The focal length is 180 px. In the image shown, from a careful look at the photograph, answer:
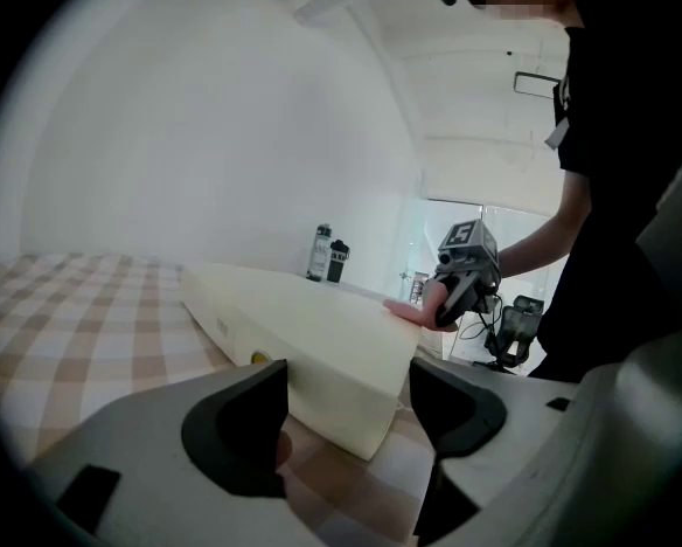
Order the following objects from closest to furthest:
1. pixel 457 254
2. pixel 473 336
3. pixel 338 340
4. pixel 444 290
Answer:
pixel 338 340 < pixel 444 290 < pixel 457 254 < pixel 473 336

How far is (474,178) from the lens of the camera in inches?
92.39

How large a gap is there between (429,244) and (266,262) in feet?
10.866

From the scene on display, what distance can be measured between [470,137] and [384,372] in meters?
3.735

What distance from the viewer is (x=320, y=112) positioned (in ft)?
2.149

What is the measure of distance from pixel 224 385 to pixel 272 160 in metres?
0.722

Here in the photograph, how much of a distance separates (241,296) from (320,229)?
0.719 meters

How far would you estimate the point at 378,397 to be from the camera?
0.242 feet

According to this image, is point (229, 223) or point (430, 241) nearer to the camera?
point (229, 223)

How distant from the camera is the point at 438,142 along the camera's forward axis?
93.95 inches

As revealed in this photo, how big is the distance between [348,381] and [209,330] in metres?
0.143

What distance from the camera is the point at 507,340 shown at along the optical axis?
212.4 centimetres

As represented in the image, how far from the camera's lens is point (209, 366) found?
0.146 m

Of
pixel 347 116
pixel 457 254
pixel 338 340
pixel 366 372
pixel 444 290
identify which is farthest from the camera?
pixel 347 116

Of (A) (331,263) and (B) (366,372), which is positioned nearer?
(B) (366,372)

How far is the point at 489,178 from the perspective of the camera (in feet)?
7.309

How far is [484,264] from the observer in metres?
0.215

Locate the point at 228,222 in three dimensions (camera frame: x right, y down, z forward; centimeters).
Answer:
(-36.8, -16.3, 51.3)

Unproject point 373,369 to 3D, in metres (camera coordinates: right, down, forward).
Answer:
(0.018, 0.054, 0.091)

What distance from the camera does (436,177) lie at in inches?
103.03

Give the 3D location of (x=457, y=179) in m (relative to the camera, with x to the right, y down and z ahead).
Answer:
(2.010, -1.653, 2.483)

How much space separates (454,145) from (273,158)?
3.328 m

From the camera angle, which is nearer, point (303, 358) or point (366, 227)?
point (303, 358)
